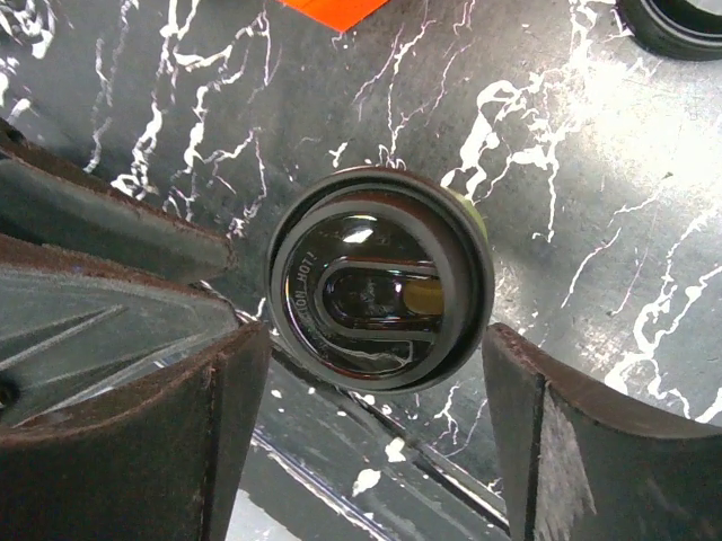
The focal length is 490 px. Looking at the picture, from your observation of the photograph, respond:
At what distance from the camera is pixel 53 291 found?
0.483 feet

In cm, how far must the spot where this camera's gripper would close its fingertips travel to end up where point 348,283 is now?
3.2

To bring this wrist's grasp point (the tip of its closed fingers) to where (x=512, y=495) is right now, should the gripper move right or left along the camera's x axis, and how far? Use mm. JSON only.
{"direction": "right", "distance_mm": 33}

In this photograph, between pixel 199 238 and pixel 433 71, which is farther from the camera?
pixel 433 71

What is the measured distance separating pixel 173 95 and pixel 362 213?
22.8 centimetres

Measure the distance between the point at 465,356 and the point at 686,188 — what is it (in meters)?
0.161

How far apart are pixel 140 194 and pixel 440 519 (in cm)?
31.3

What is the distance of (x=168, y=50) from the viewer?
1.067 ft

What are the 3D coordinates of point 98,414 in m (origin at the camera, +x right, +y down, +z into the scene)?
(-0.042, 0.023, 0.081)

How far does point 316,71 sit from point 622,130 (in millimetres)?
175

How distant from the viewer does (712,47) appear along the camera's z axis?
201 millimetres

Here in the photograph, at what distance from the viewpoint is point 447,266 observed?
157 millimetres

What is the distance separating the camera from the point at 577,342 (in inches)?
10.79

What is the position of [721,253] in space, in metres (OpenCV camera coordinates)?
(0.187, -0.009, 0.238)

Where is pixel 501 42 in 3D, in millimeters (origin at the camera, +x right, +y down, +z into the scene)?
(74, -121, 254)

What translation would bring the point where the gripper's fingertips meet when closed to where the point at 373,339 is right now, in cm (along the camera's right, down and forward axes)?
(0.1, 0.6, 2.8)

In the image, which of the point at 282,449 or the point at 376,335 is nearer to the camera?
the point at 376,335

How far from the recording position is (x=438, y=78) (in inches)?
10.61

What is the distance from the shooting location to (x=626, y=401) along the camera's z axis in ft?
0.272

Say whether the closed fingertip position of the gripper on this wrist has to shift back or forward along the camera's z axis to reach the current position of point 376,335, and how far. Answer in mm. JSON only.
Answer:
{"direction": "forward", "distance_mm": 26}

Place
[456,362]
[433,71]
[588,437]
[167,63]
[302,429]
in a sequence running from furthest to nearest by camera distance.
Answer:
[302,429] > [167,63] > [433,71] > [456,362] > [588,437]

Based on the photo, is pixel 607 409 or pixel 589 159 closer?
pixel 607 409

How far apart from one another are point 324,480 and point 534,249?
229 mm

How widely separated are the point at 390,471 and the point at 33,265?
0.893 feet

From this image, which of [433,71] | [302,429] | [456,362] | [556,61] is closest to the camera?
[456,362]

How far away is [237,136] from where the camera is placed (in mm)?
322

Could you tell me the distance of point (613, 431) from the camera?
0.063 metres
